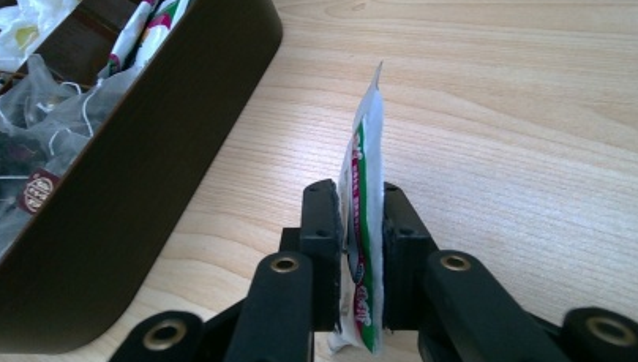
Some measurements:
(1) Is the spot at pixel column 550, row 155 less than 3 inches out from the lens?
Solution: no
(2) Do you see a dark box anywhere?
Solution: yes
